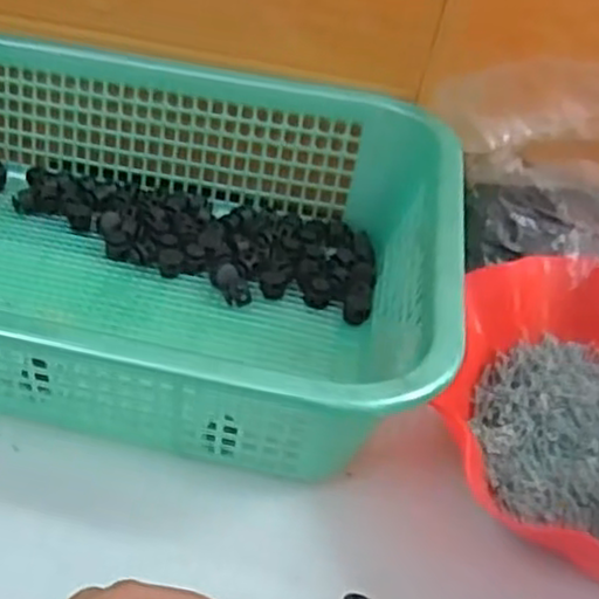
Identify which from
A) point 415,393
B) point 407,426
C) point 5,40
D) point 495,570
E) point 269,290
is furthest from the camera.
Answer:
point 5,40

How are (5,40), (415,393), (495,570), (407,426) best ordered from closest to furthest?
(415,393)
(495,570)
(407,426)
(5,40)

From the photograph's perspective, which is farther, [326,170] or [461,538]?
[326,170]

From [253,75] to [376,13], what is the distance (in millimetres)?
95

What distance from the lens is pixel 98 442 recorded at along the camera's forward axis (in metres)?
0.452

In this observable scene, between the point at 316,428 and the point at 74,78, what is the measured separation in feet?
1.125

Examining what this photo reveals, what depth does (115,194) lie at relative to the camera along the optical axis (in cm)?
60.2

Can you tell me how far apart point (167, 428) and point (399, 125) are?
0.868ft

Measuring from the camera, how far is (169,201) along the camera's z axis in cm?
60.6

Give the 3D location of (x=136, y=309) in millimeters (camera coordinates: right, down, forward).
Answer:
(-104, 6, 523)

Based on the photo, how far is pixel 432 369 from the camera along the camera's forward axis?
0.383 meters

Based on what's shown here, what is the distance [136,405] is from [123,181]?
256 mm

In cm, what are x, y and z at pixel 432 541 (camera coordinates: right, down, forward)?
(6.7, 12.5, 43.4)

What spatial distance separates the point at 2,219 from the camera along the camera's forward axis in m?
0.583

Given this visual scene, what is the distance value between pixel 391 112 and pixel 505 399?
20.8cm

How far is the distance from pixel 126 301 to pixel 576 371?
0.272 metres

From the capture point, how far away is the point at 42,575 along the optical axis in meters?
0.409

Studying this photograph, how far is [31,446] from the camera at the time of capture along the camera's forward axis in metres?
0.442

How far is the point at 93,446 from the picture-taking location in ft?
1.481

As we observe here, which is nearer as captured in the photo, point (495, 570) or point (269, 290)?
point (495, 570)

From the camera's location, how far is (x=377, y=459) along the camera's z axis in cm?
46.9

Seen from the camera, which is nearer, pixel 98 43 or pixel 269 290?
pixel 269 290

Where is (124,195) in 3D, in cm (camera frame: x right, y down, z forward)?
(-12.8, -7.5, 60.3)
